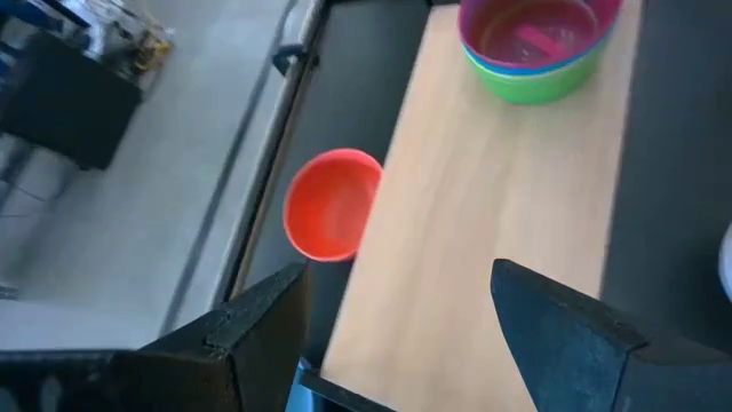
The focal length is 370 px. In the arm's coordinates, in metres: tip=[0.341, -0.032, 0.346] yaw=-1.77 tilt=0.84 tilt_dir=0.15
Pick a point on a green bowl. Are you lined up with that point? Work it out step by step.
Green bowl: pixel (538, 89)
Where the gripper would land if lowered vertically: (480, 337)
Offset right in the picture ≈ 0.073 m
Offset up in the picture ≈ 0.187 m
Picture right, in the arm's axes = (cos(yaw), sin(yaw)) = (cos(-1.77), sin(-1.77)) = (-0.198, -0.980)
Picture up, in the arm's axes = (-sin(yaw), cos(yaw)) = (0.980, -0.198)
Move = offset right × picture right + offset up × picture up = 0.073 × (-0.198, -0.980) + 0.187 × (0.980, -0.198) = (0.169, -0.109) m
Goal = tip + move = (0.341, -0.032) + (0.169, -0.109) = (0.510, -0.141) m
Length of the move = √(0.169² + (-0.109)²) = 0.201 m
Lined up (within 0.02 m)? 0.201 ≥ 0.02, so no
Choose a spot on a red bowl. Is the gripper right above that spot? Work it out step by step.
Red bowl: pixel (332, 192)
Where the gripper would land if lowered vertically: (480, 337)
Offset right in the picture ≈ -0.195 m
Offset up in the picture ≈ 0.218 m
Picture right, in the arm's axes = (cos(yaw), sin(yaw)) = (cos(-1.77), sin(-1.77)) = (-0.198, -0.980)
Picture up, in the arm's axes = (-sin(yaw), cos(yaw)) = (0.980, -0.198)
Move = offset right × picture right + offset up × picture up = -0.195 × (-0.198, -0.980) + 0.218 × (0.980, -0.198) = (0.252, 0.148) m
Goal = tip + move = (0.341, -0.032) + (0.252, 0.148) = (0.593, 0.116) m
Length of the move = √(0.252² + 0.148²) = 0.292 m
Lined up (within 0.02 m)? 0.292 ≥ 0.02, so no
